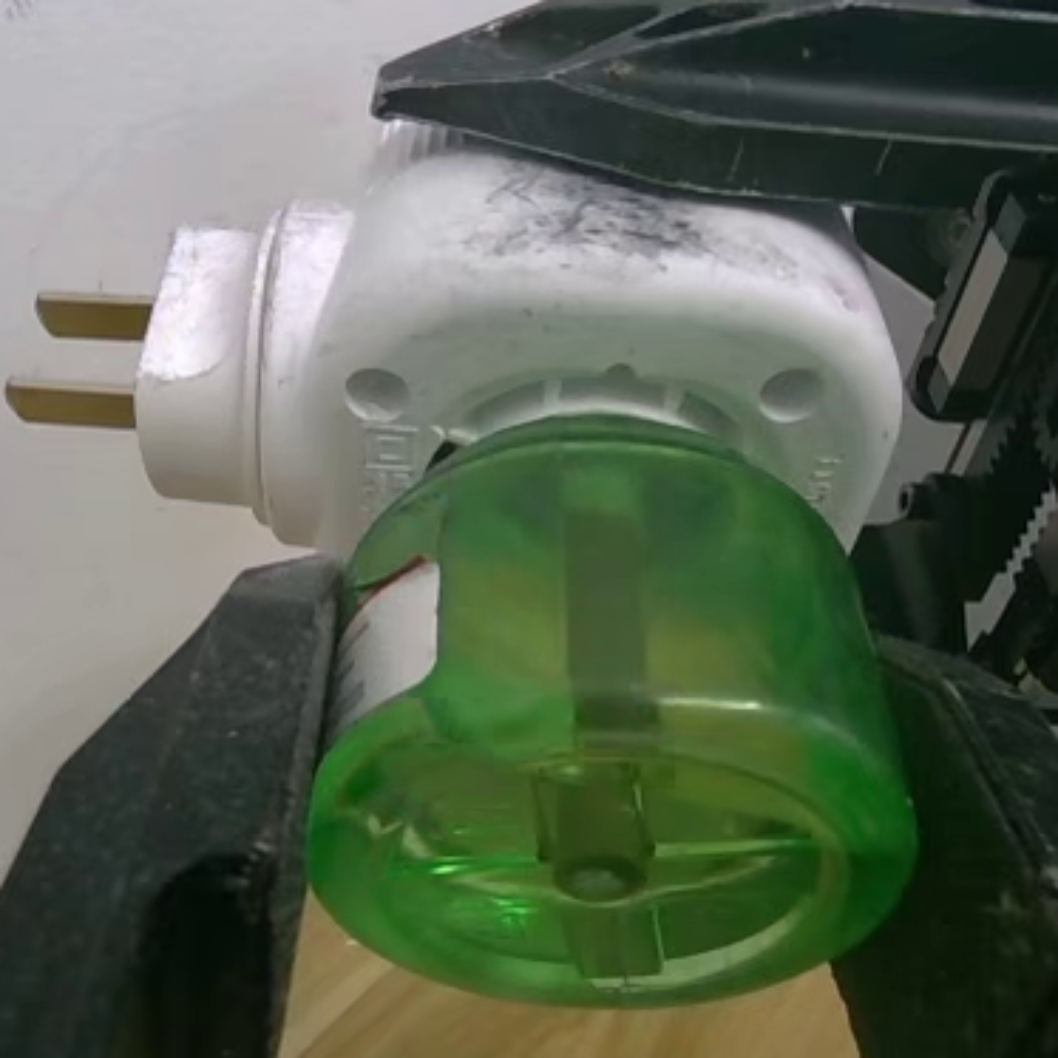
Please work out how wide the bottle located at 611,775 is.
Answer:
Just about 37 millimetres.
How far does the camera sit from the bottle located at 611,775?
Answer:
It's about 70 millimetres away.
